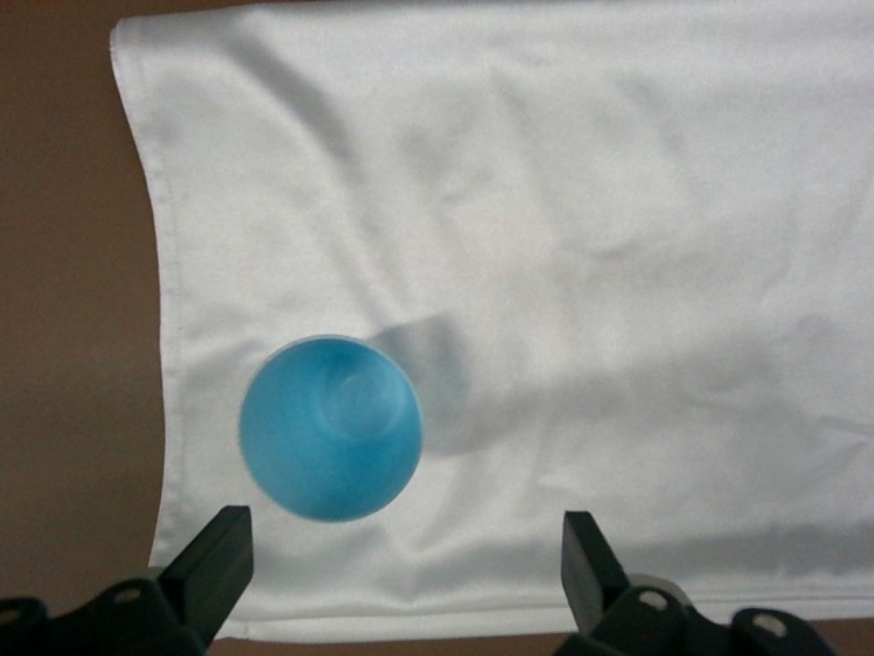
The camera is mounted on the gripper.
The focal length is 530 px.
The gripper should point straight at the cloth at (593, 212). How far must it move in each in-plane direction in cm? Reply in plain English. 9.4 cm to the right and 11.7 cm up to line up with the cloth at (593, 212).
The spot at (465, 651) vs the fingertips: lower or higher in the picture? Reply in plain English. The spot at (465, 651) is lower in the picture.
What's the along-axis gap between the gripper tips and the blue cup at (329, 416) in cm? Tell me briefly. 11.8 cm or so.
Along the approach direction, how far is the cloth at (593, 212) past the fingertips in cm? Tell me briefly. Close to 13.7 cm.
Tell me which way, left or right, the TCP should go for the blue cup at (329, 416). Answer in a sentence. It's left for the blue cup at (329, 416).
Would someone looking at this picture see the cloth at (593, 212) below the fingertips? No.
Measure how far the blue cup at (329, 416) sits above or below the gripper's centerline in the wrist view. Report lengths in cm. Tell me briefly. Looks like 0.8 cm up.
